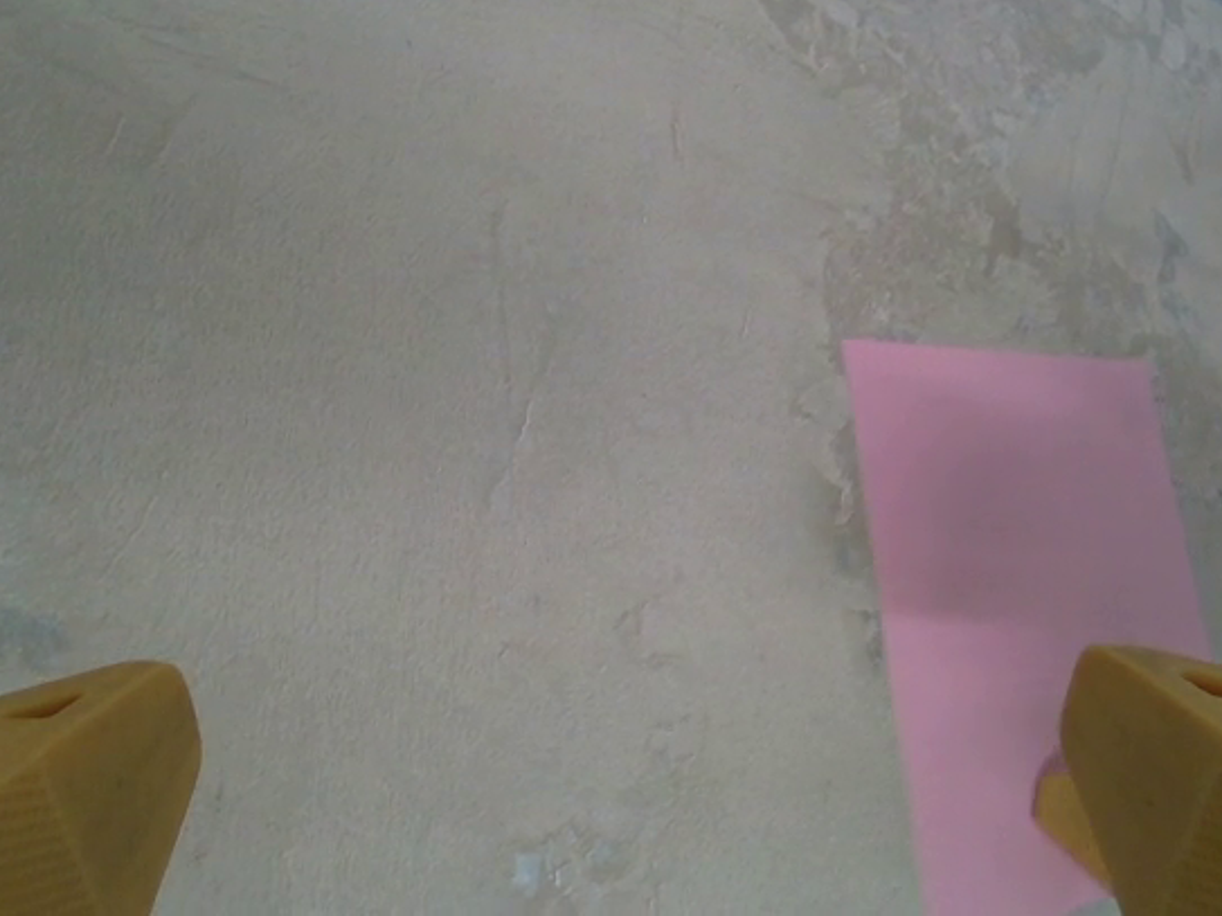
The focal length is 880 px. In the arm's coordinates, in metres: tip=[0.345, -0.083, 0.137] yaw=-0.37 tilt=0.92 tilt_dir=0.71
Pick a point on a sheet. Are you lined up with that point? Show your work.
Sheet: at (1016, 579)
Spot straight below the gripper: (327, 674)
Error right in the picture: about 0.244 m
Error up in the picture: about 0.032 m
Picture right, in the arm's axes = (cos(yaw), sin(yaw)) = (cos(-0.37), sin(-0.37)) = (0.932, -0.362)
Picture up, in the arm's axes = (-sin(yaw), cos(yaw)) = (0.362, 0.932)
Move = error right * picture right + error up * picture up = 0.244 * (0.932, -0.362) + 0.032 * (0.362, 0.932) = (0.239, -0.059) m
Goal = tip + move = (0.345, -0.083) + (0.239, -0.059) = (0.584, -0.142) m
Distance to move = sqrt(0.239^2 + (-0.059)^2) = 0.246 m
Lined up (within 0.02 m)? 0.246 >= 0.02, so no
